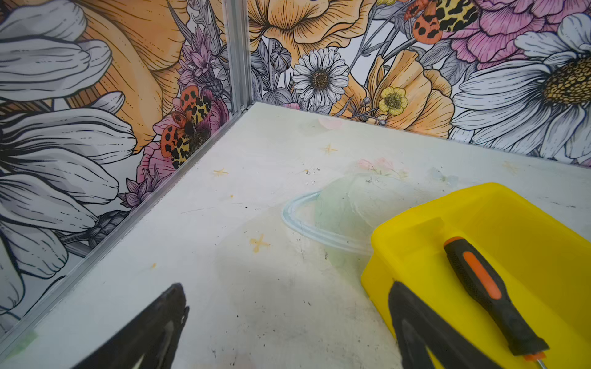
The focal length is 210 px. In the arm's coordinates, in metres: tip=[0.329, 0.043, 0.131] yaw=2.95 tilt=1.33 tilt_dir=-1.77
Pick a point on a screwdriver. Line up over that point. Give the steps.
Screwdriver: at (481, 279)
Going straight down, the gripper lands at: (281, 361)
Gap right in the image ≈ 0.188 m
Gap up in the image ≈ 0.051 m
Image right, in the arm's axes = (cos(yaw), sin(yaw)) = (cos(2.95), sin(2.95)) = (-0.982, 0.190)
Image up, in the arm's axes = (-sin(yaw), cos(yaw)) = (-0.190, -0.982)
Move = gap right × image right + gap up × image up = 0.188 × (-0.982, 0.190) + 0.051 × (-0.190, -0.982) = (-0.194, -0.014) m
Goal = tip + move = (0.329, 0.043) + (-0.194, -0.014) = (0.135, 0.029) m
Distance to move = √((-0.194)² + (-0.014)²) = 0.195 m
Lined up before moving (within 0.02 m)? 0.195 ≥ 0.02, so no
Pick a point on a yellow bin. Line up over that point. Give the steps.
Yellow bin: at (421, 228)
Going straight down, the gripper lands at: (281, 361)
Gap right in the image ≈ 0.133 m
Gap up in the image ≈ 0.084 m
Image right, in the arm's axes = (cos(yaw), sin(yaw)) = (cos(2.95), sin(2.95)) = (-0.982, 0.190)
Image up, in the arm's axes = (-sin(yaw), cos(yaw)) = (-0.190, -0.982)
Move = gap right × image right + gap up × image up = 0.133 × (-0.982, 0.190) + 0.084 × (-0.190, -0.982) = (-0.147, -0.057) m
Goal = tip + move = (0.329, 0.043) + (-0.147, -0.057) = (0.182, -0.014) m
Distance to move = √((-0.147)² + (-0.057)²) = 0.158 m
Lined up before moving (within 0.02 m)? 0.158 ≥ 0.02, so no
